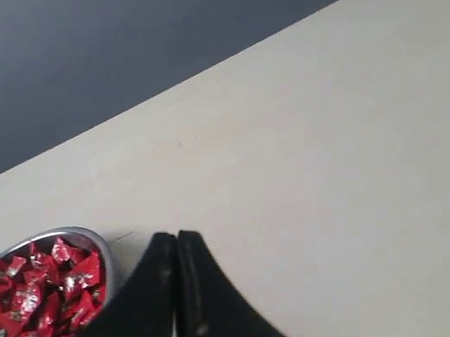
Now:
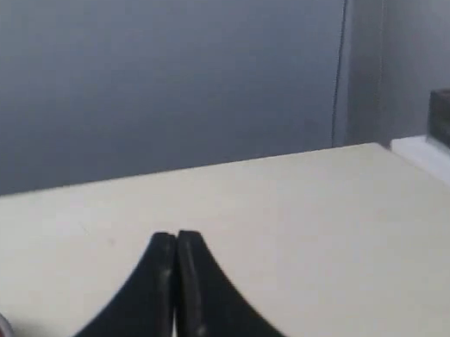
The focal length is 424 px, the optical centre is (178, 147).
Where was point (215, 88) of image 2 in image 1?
out of view
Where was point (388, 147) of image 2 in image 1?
out of view
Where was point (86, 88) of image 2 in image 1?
[110, 3]
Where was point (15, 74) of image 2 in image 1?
[39, 11]
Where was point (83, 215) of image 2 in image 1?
[144, 128]
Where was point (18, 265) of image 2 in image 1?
[98, 187]
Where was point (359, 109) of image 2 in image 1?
out of view
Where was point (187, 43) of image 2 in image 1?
out of view
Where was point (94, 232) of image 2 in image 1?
[158, 140]
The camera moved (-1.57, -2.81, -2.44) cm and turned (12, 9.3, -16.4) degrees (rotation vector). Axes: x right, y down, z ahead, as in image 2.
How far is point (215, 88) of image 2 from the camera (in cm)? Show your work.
Same point in image 1: out of view, so can't triangulate
Depth: about 85.4 cm
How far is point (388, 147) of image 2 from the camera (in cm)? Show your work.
Same point in image 1: out of view, so can't triangulate
Depth: about 69.4 cm
